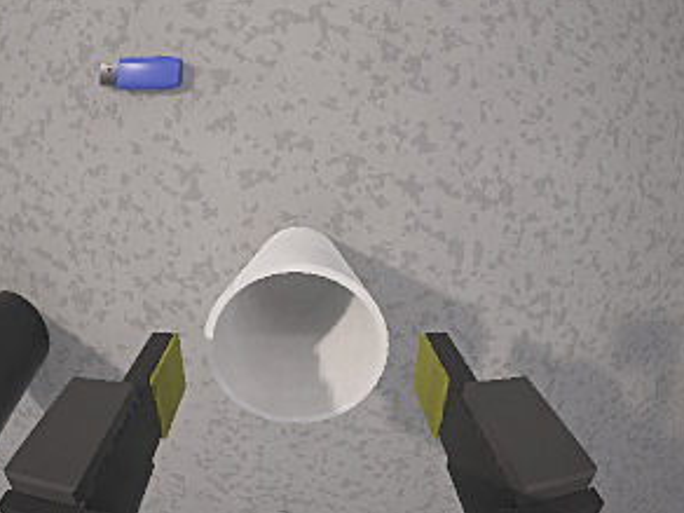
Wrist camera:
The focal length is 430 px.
How far does the camera sit from the cup seen at [296, 333]? (Unit: cm)
Answer: 21.2cm.
Which lies at a shorter distance from the camera: pixel [73, 132] or pixel [263, 368]?
Answer: Pixel [263, 368].
Depth reading at the plug seen at [144, 73]? (Unit: cm)
Answer: 19.2cm.
Compute the depth of pixel [375, 404] in camera coordinates. (Unit: cm)
Answer: 27.0cm.
